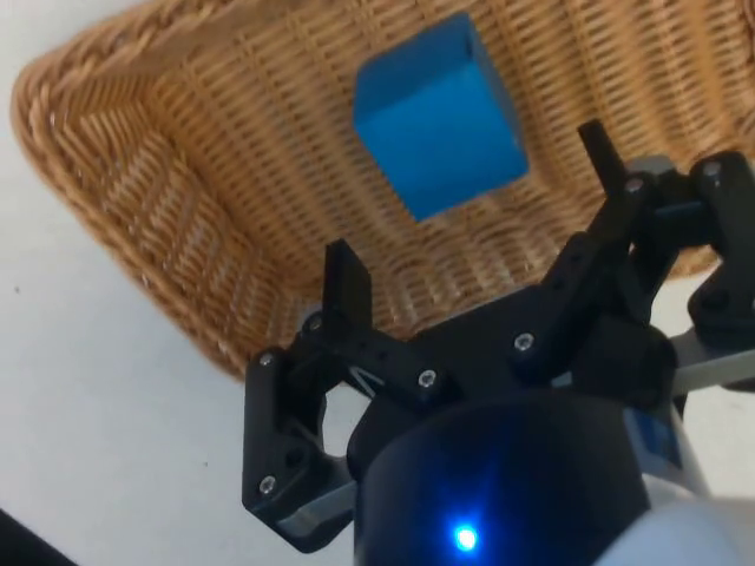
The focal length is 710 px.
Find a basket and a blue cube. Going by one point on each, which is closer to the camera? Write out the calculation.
Basket: pixel (186, 124), depth ≈ 31.8 cm
Blue cube: pixel (437, 124), depth ≈ 25.5 cm
Comparison: 25.5 < 31.8
Closer: blue cube
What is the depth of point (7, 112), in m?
0.332
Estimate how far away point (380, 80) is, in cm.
27.2
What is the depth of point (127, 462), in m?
0.517
